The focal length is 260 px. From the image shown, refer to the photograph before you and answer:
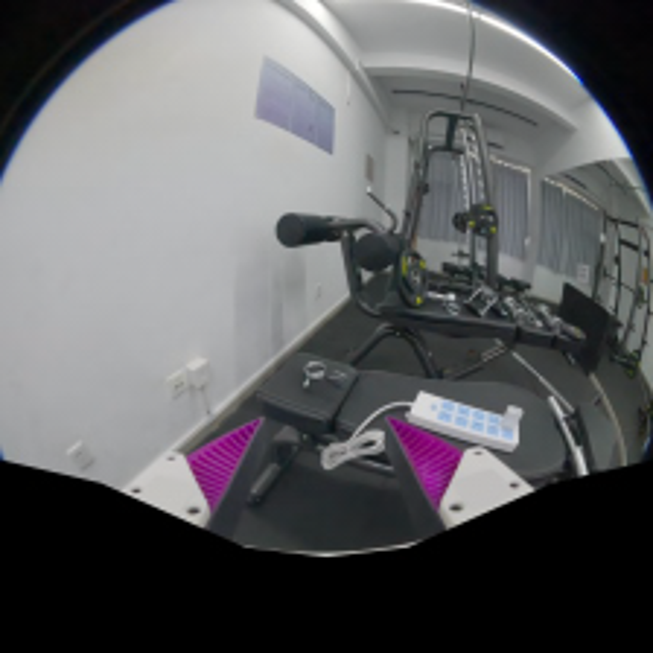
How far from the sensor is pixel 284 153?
3.776 feet

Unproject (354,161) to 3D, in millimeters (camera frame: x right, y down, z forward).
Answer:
(271, -1621, 2139)

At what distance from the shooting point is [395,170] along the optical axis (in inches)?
136.62

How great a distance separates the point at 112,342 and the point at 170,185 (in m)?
0.544

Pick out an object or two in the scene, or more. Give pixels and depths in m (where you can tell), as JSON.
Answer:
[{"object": "dark table", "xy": [380, 392], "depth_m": 0.671}, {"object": "white power strip", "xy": [476, 421], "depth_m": 0.505}, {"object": "wall socket", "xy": [182, 383], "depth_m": 0.891}, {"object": "poster", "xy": [298, 106]}, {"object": "white wall", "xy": [147, 205], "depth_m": 0.579}, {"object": "white cable", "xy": [357, 450]}]

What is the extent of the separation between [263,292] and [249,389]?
537mm

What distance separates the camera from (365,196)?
2.731 metres

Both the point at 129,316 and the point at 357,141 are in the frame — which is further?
the point at 357,141

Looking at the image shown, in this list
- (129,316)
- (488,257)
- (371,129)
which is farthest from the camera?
(371,129)

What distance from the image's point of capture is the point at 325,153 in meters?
1.571

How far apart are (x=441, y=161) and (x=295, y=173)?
371.9cm

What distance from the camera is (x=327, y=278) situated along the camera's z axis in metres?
2.163

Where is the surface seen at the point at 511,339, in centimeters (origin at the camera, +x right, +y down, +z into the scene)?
(85.3, 6.5, 94.7)

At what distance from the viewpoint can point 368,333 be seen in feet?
6.983

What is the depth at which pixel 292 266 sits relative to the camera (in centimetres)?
156.9

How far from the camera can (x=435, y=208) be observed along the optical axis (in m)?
3.925

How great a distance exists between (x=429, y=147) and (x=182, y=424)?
4207 millimetres

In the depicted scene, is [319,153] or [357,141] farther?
[357,141]
